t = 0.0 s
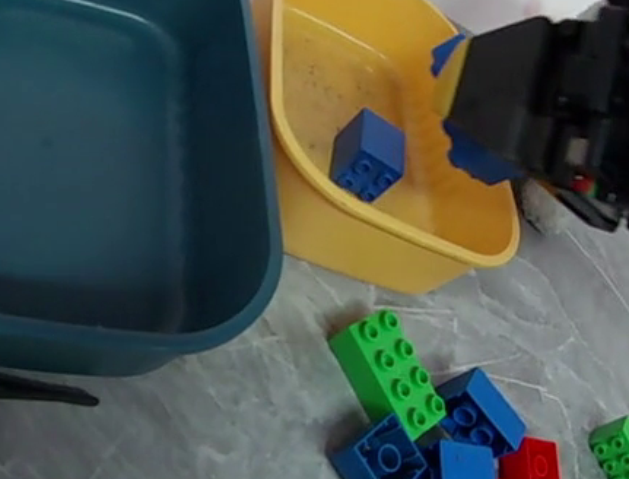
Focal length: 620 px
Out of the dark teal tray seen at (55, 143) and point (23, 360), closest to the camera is point (23, 360).
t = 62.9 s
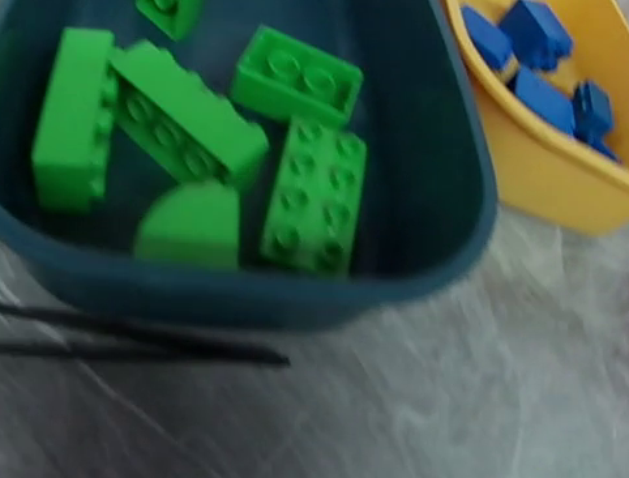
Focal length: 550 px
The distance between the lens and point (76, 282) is 138 millimetres.
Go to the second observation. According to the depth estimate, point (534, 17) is 306 millimetres from the camera.
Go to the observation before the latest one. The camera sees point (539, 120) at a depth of 208 millimetres.
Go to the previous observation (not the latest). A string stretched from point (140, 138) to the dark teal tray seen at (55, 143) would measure 45 millimetres.
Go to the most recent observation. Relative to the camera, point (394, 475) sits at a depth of 183 millimetres.
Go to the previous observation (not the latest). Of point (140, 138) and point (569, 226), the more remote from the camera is point (569, 226).
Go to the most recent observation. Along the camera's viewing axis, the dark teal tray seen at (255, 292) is 125 millimetres out.
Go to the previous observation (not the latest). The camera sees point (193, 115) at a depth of 310 millimetres.
